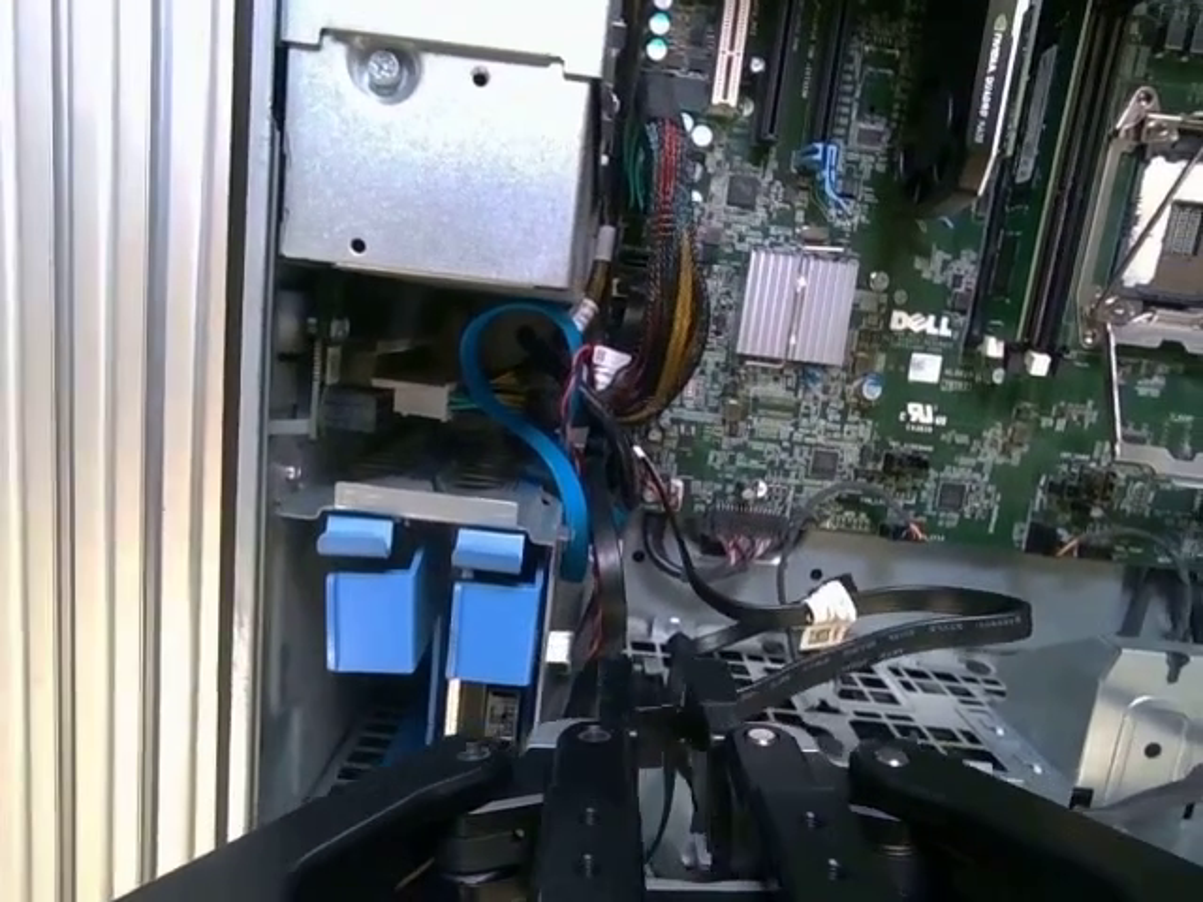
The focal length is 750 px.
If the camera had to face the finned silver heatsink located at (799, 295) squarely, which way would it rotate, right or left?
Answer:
right
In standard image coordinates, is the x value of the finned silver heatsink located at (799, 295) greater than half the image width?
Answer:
yes
